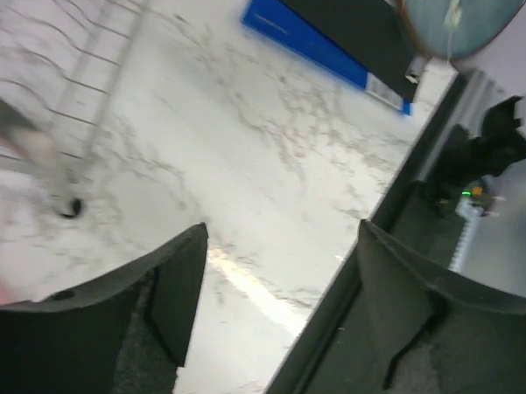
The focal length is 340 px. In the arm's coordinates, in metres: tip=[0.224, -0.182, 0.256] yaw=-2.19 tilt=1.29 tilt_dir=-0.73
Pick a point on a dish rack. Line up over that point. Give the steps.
Dish rack: at (68, 29)
Spot straight below the gripper: (200, 289)
Gap right in the image ~ -0.181 m
Gap up in the image ~ 0.287 m
Image right, in the arm's axes = (cos(yaw), sin(yaw)) = (cos(-2.19), sin(-2.19)) = (-0.580, -0.814)
Image up, in the arm's axes = (-sin(yaw), cos(yaw)) = (0.814, -0.580)
Move = gap right * image right + gap up * image up = -0.181 * (-0.580, -0.814) + 0.287 * (0.814, -0.580) = (0.339, -0.019) m
Goal = tip + move = (0.224, -0.182) + (0.339, -0.019) = (0.563, -0.201) m
Length of the move = sqrt(0.339**2 + (-0.019)**2) = 0.340 m
Lined up already (within 0.02 m)? 0.340 >= 0.02, so no
